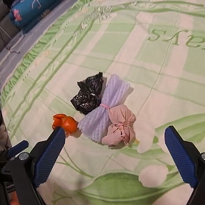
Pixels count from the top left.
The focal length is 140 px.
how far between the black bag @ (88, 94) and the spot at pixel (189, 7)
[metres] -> 0.445m
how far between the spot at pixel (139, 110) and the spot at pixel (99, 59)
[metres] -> 0.223m
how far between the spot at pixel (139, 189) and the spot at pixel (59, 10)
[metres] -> 1.388m
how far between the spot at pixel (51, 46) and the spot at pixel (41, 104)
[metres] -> 0.368m
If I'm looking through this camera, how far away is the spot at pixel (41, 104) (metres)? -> 0.459m
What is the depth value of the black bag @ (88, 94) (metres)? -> 0.328m
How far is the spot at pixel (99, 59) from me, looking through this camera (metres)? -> 0.427m
